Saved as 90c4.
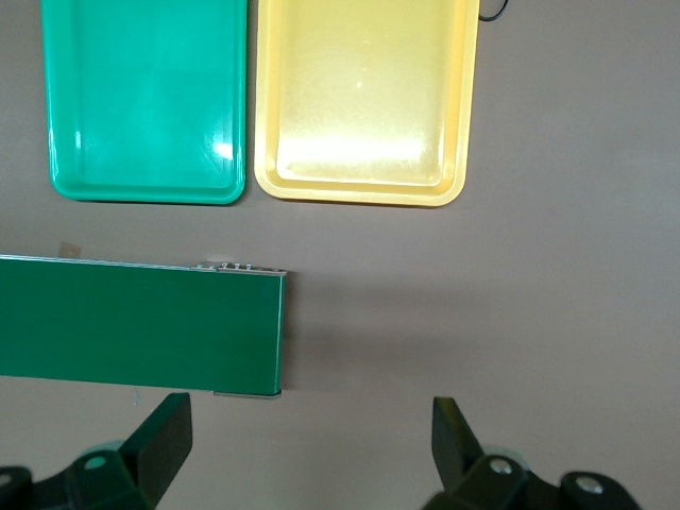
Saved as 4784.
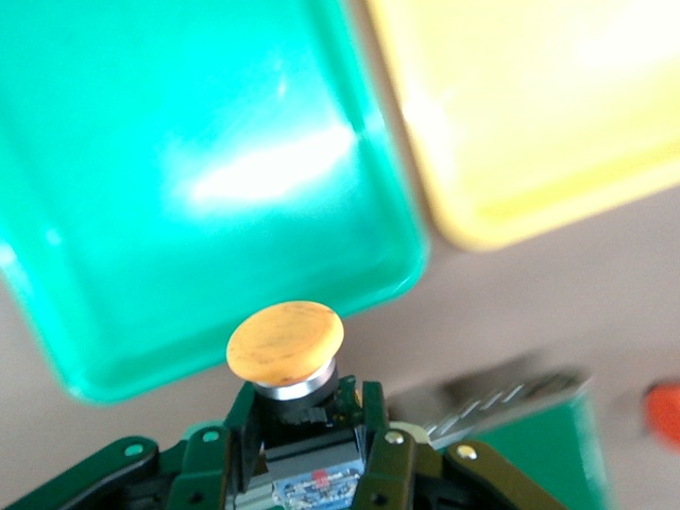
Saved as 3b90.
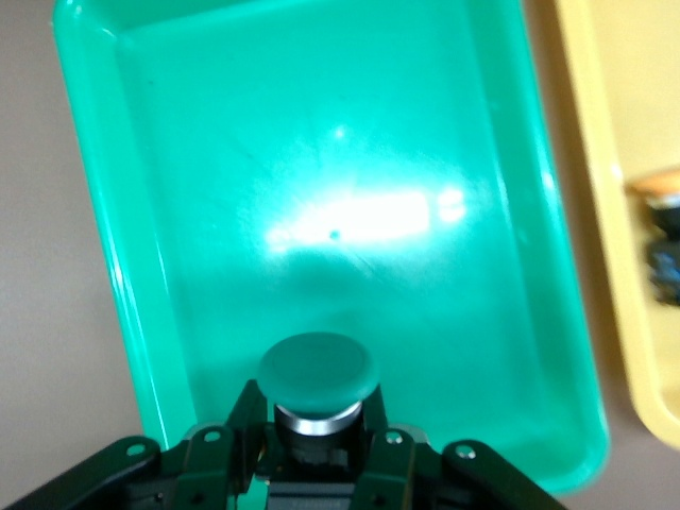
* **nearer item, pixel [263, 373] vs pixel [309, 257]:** pixel [263, 373]
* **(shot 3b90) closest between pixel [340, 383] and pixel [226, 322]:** pixel [340, 383]
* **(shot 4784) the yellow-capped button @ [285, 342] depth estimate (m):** 0.137
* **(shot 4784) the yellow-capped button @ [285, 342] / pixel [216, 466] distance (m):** 0.044
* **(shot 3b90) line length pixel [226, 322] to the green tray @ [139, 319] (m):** 0.049
